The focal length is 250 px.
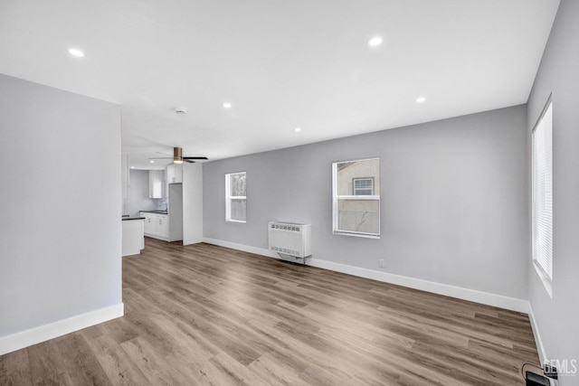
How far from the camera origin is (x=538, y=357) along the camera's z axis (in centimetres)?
210

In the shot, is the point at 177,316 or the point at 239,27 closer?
the point at 239,27

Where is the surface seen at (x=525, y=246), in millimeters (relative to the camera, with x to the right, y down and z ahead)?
(2758, 625, 2908)

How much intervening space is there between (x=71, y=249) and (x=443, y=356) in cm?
367

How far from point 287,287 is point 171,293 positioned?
5.53 ft

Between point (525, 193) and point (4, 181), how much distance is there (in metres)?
5.33

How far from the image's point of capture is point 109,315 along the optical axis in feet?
9.11

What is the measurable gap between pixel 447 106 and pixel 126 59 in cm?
330

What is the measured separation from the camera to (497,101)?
283 centimetres

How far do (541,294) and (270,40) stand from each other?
2.97 metres

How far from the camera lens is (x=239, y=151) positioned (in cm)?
583

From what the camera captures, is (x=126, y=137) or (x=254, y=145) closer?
(x=126, y=137)

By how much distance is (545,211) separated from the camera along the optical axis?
6.79 ft

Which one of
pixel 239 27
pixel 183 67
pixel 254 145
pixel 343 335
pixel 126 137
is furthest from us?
pixel 254 145

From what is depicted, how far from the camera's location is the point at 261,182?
5.93 meters

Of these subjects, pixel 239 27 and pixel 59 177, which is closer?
pixel 239 27

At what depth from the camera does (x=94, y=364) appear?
2.07 meters

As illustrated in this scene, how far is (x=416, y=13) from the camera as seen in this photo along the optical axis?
4.71ft

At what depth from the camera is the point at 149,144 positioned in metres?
4.88

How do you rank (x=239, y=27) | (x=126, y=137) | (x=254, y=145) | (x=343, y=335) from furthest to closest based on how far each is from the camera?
(x=254, y=145) → (x=126, y=137) → (x=343, y=335) → (x=239, y=27)

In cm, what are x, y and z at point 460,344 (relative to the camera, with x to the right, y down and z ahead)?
(159, 141, 231)

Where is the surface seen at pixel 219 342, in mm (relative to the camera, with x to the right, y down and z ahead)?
(-669, 1424, 2371)

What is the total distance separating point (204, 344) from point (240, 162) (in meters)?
4.71
